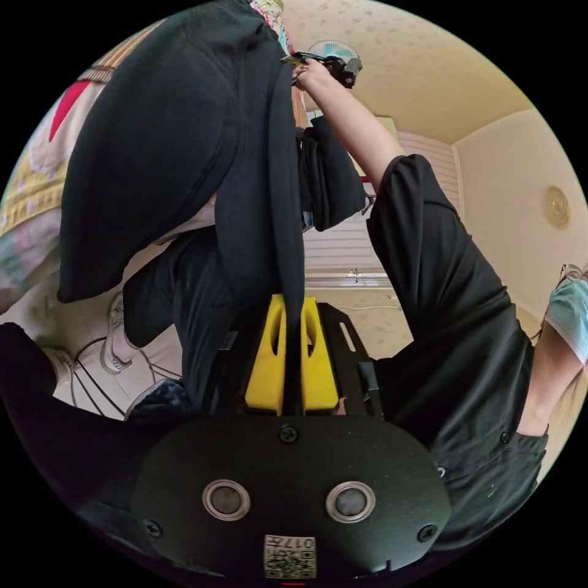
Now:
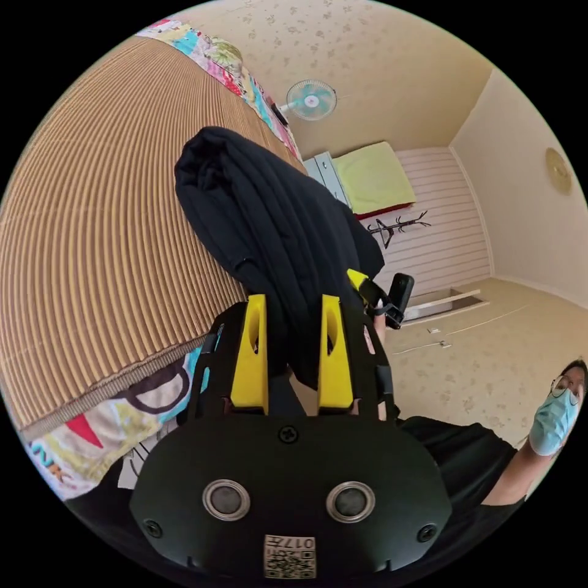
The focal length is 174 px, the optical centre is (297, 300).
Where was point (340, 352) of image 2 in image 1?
moved
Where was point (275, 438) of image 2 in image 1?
on the gripper
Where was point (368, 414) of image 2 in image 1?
on the gripper
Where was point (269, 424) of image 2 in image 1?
on the gripper
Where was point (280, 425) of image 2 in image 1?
on the gripper
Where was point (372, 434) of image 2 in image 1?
on the gripper
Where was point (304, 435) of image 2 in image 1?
on the gripper
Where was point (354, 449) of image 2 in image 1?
on the gripper
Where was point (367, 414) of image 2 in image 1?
on the gripper
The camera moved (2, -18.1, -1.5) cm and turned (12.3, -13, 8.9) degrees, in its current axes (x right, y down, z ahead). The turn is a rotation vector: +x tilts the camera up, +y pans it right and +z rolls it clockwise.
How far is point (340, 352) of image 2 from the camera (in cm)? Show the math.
Same point in image 1: it moved, so can't triangulate
Depth ≈ 8.1 cm
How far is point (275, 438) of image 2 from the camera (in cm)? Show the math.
Same point in image 1: it moves with the camera, so can't triangulate
Depth ≈ 4.5 cm
